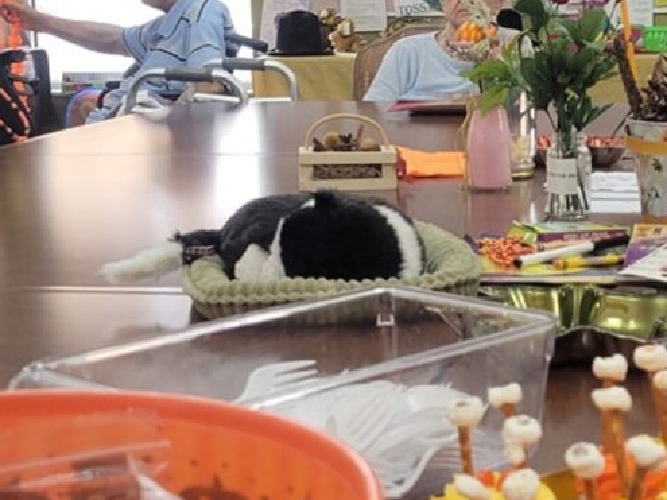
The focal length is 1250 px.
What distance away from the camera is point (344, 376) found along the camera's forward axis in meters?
0.67

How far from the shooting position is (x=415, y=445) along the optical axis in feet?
2.16

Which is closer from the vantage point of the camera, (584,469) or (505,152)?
(584,469)

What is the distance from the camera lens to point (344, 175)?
181 cm

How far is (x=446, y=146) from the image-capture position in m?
2.26

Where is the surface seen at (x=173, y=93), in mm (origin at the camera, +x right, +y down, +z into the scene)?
(-500, -491, 3982)

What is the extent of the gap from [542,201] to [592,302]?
2.40 ft

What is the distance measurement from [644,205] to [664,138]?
9cm

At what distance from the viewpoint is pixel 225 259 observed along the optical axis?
1133 millimetres

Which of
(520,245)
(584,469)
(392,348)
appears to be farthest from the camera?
(520,245)

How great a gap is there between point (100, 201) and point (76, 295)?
0.56 meters

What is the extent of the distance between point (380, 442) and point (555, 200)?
911 mm

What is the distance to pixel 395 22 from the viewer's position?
17.3 ft

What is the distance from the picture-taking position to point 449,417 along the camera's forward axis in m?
0.48

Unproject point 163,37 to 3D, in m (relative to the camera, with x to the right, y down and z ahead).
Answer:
(-0.59, -0.74, 4.42)

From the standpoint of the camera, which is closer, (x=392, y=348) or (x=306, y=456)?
(x=306, y=456)

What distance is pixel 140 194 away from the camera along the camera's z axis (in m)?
1.79

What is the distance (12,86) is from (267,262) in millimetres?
2314

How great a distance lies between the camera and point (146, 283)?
1.25 meters

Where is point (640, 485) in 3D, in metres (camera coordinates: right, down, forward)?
(0.10, 0.08, 0.41)

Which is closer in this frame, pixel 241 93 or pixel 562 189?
pixel 562 189

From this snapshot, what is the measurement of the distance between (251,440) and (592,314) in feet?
1.80

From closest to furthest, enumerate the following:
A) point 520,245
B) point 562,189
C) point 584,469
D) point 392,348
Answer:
1. point 584,469
2. point 392,348
3. point 520,245
4. point 562,189
